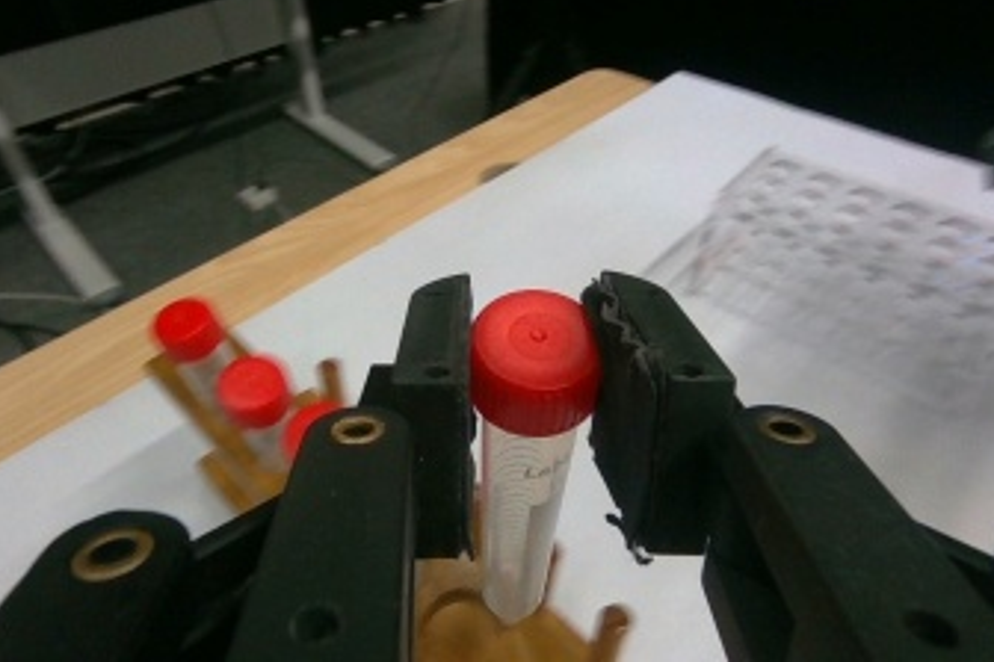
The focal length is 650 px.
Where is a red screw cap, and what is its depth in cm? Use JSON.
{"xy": [187, 329], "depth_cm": 20.5}
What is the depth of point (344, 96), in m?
2.029
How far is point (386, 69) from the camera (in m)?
2.175
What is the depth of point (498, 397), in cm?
8.9
